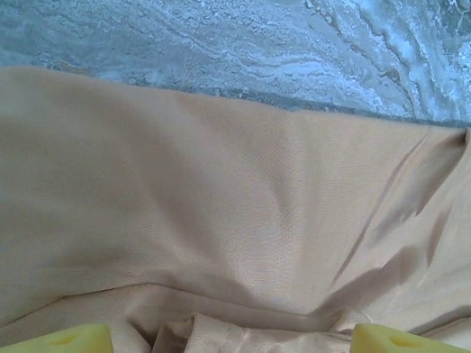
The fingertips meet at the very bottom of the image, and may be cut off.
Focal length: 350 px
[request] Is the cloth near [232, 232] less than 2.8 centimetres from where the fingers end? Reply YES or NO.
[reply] NO.
